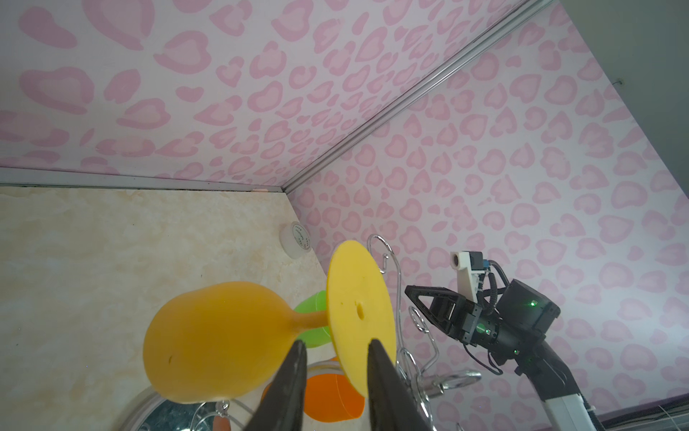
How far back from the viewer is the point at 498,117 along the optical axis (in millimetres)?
701

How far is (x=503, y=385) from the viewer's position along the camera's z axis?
0.741 metres

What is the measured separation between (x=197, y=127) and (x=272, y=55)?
17.5 centimetres

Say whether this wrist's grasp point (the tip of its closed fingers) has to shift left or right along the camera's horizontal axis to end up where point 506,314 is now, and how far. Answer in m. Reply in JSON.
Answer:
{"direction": "right", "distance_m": 0.291}

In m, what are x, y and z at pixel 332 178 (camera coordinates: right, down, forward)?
(-0.012, -0.126, 0.876)

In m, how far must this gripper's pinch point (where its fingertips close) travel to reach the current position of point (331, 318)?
0.014

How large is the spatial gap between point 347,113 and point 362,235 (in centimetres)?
38.6

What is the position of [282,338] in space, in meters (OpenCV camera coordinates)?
(-0.034, 0.073, 0.154)

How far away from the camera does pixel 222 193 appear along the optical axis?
23.26 inches

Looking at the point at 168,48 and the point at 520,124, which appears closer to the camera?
the point at 168,48

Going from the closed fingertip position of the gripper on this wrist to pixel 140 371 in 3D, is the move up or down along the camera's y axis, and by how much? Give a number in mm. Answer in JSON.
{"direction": "down", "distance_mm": 135}

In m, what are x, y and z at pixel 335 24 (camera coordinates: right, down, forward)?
(0.001, -0.291, 0.393)

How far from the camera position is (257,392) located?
42.6 centimetres

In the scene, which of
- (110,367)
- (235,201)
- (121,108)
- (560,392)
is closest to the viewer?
(110,367)

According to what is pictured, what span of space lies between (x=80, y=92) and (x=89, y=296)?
22.9 centimetres

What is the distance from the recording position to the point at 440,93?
74.0 centimetres

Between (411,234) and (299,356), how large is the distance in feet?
2.531

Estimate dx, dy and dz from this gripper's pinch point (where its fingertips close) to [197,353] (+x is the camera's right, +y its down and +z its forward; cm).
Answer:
(-8.9, 3.4, 6.4)

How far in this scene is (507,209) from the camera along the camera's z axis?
71.4 cm

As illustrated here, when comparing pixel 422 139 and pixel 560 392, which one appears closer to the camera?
pixel 560 392

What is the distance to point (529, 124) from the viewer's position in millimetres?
681

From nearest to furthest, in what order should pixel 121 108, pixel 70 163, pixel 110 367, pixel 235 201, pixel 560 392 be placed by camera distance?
pixel 110 367
pixel 121 108
pixel 70 163
pixel 560 392
pixel 235 201

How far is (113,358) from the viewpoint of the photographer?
0.292 m

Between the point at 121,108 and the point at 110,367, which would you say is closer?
the point at 110,367

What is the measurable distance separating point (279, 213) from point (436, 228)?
507mm

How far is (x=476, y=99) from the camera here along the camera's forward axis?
0.712 metres

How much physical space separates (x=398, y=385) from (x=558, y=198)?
86.4 centimetres
